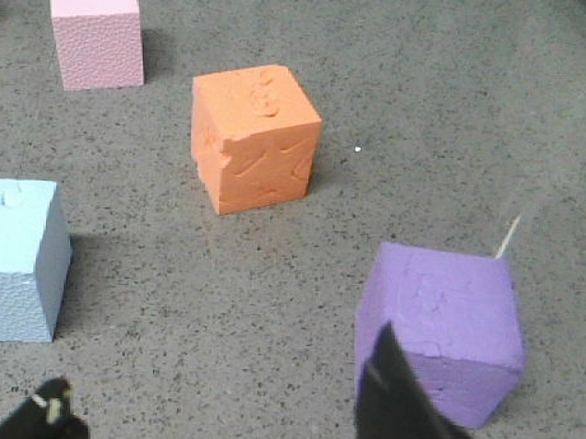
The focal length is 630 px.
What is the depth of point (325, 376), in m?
0.318
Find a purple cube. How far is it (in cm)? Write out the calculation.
Position in the image: (447, 303)
Edges: (356, 324), (522, 348)
Span in the image = sqrt((522 - 356)^2 + (348 - 324)^2) = 168 px
True span ≈ 7.7 cm
Depth = focal length * true span / span in the image = 630 * 7.7 / 168 = 28.9 cm
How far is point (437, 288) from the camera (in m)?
0.282
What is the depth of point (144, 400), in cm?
30.8
